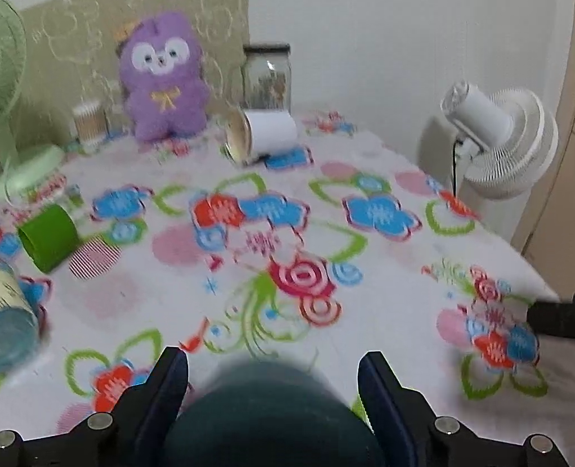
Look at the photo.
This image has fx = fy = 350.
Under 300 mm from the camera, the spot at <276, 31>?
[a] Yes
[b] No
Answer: b
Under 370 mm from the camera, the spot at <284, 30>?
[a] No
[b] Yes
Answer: a
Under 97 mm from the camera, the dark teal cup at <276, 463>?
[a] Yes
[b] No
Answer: a
